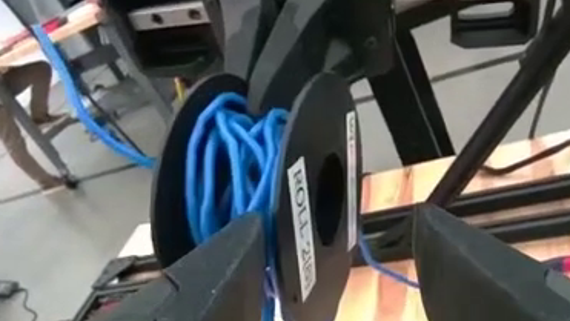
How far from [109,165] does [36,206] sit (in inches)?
20.94

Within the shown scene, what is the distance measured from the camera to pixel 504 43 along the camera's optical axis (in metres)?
0.205

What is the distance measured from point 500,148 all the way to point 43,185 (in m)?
3.287

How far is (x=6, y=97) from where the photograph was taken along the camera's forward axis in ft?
9.849

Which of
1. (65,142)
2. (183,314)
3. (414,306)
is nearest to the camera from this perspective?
(183,314)

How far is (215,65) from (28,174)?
11.237 feet

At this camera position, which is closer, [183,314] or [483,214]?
[183,314]

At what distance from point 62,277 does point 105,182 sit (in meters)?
0.830

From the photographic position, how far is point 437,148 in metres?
0.980

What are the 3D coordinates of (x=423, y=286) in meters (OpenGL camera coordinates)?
(0.028, -0.026, -0.101)

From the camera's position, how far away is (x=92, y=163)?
3.498 meters

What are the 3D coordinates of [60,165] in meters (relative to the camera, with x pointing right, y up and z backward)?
(-1.459, -0.028, -3.292)

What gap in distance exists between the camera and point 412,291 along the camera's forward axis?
0.531 metres

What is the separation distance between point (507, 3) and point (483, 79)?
2.134 m

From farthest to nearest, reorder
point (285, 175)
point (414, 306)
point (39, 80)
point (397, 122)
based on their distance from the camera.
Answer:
point (39, 80) > point (397, 122) > point (414, 306) > point (285, 175)

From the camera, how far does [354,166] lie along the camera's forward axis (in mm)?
150

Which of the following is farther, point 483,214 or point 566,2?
point 483,214

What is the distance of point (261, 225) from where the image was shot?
97 millimetres

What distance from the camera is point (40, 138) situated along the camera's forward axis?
3.186 metres

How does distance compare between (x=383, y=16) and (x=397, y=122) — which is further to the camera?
(x=397, y=122)

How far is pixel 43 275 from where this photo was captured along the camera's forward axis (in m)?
2.492

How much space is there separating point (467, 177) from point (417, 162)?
0.512 metres

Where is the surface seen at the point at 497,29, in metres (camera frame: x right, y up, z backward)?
(0.089, 0.055, -0.203)
